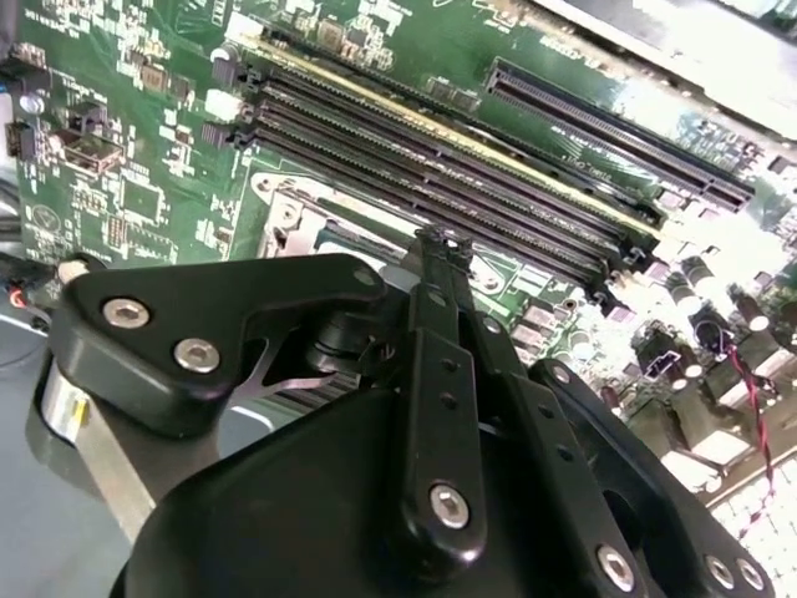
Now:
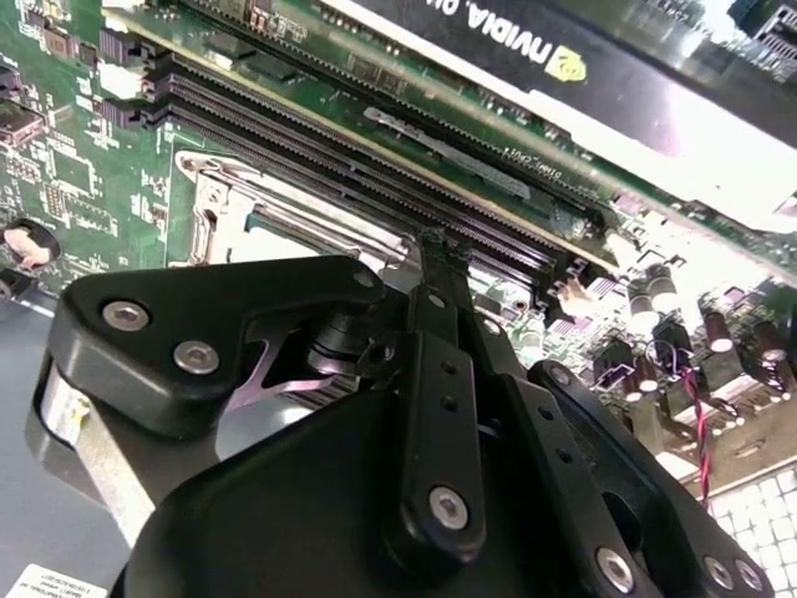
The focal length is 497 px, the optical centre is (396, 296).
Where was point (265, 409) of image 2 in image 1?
hidden
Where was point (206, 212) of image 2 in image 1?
[275, 231]
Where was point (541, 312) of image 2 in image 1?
[598, 303]
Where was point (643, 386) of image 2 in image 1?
[688, 372]
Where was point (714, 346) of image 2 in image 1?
[752, 325]
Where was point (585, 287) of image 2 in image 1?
[641, 272]
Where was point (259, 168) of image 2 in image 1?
[332, 186]
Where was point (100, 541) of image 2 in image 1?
hidden
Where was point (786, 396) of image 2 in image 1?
out of view
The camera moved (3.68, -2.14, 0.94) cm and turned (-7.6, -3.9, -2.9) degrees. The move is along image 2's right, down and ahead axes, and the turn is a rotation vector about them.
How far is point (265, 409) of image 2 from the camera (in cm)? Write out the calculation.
Same point in image 1: hidden, so can't triangulate
Depth ≈ 25.2 cm
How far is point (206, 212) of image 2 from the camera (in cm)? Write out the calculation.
Same point in image 1: (275, 231)
Lens distortion: small
With the camera's turn undone = (275, 231) rotated by (7.6, 3.9, 2.9) degrees = (313, 158)
Shift in x = 313 − 206 = 107 px
Pixels from centre = 313 − 396 = -83 px
Depth = (focal length × move right − pixels from centre × move ahead) / shift = (497 × 3.68 − (-83) × 0.94) / 107 = (1828.96 − (-78.02)) / 107 = 1906.98 / 107 = 17.8 cm
